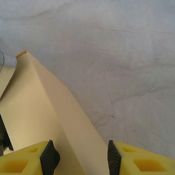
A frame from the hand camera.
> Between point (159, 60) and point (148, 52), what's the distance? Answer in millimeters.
The vector from point (159, 60) to point (148, 52) has a length of 16 millimeters.
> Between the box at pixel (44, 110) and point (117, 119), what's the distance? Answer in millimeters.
The vector from the box at pixel (44, 110) to point (117, 119) has a length of 101 millimeters.
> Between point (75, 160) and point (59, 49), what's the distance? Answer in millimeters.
The vector from point (75, 160) to point (59, 49) has a length of 173 millimeters.
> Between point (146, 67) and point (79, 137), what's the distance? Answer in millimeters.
The vector from point (146, 67) to point (79, 137) has a length of 121 millimeters.
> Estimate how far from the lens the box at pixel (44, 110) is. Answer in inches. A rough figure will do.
Measured from the camera, the box at pixel (44, 110) is 4 inches away.
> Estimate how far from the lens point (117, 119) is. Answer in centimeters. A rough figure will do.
The estimated depth of point (117, 119) from the camera is 18 centimeters.
